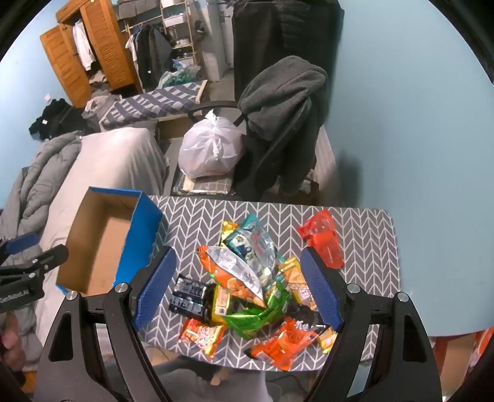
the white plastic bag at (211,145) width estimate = 28 cm
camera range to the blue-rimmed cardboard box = 46 cm
